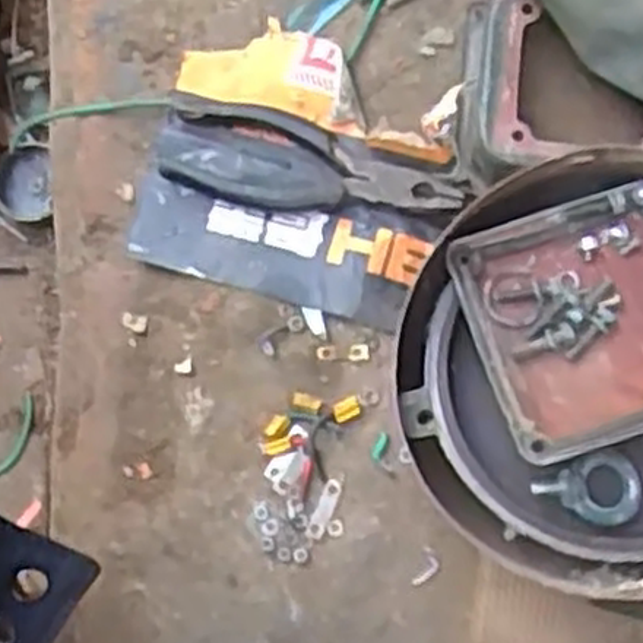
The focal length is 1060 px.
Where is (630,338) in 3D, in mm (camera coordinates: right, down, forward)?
(143, 8, 494)

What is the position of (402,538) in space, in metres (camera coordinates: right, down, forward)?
(0.042, 0.112, 0.549)

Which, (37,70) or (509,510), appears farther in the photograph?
(37,70)

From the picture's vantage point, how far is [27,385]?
73.3 centimetres

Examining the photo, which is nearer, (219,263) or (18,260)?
(219,263)

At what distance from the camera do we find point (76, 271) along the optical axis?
0.628 meters

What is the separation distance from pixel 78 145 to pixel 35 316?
0.556ft

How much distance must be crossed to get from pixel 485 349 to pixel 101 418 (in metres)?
0.224

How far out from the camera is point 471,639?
0.540 m

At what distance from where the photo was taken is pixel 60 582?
333 millimetres

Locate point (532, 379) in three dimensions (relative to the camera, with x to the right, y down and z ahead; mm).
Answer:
(96, 26, 487)

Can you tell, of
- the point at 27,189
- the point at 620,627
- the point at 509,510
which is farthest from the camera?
the point at 27,189

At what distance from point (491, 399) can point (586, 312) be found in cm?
6.0

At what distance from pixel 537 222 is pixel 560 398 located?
0.083m

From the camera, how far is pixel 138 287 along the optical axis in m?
0.591

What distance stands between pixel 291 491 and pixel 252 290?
11.0 centimetres

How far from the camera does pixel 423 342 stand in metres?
0.498

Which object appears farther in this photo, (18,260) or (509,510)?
(18,260)

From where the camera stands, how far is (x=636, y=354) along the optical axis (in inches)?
19.41

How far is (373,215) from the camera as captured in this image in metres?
0.571

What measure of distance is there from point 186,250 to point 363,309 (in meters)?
0.104

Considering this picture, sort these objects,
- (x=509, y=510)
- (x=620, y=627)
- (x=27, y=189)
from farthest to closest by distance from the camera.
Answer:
(x=27, y=189), (x=620, y=627), (x=509, y=510)

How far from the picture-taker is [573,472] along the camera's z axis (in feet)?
1.605
